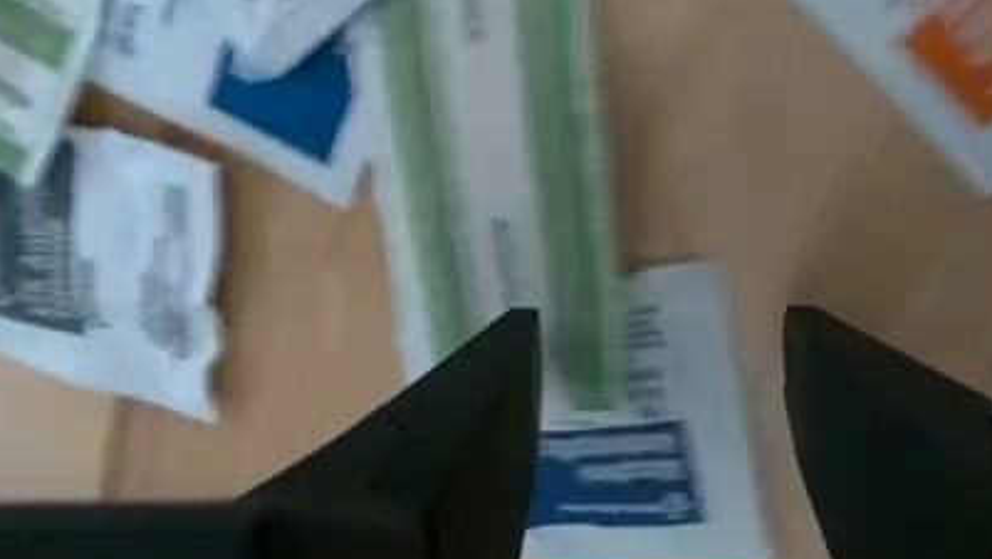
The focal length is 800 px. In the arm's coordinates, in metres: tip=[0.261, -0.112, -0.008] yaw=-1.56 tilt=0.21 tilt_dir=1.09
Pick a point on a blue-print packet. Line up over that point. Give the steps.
Blue-print packet: pixel (639, 456)
Where the gripper would land: (670, 343)
Gap right in the image ≈ -0.004 m
Gap up in the image ≈ -0.019 m
Image right, in the arm's axes = (cos(yaw), sin(yaw)) = (cos(-1.56), sin(-1.56)) = (0.011, -1.000)
Image up, in the arm's axes = (-sin(yaw), cos(yaw)) = (1.000, 0.011)
Move = gap right * image right + gap up * image up = -0.004 * (0.011, -1.000) + (-0.019) * (1.000, 0.011) = (-0.019, 0.004) m
New position = tip + move = (0.261, -0.112) + (-0.019, 0.004) = (0.242, -0.108) m
Length of the move = sqrt((-0.019)^2 + 0.004^2) = 0.019 m
Already lined up (within 0.02 m)? 0.019 < 0.02, so yes
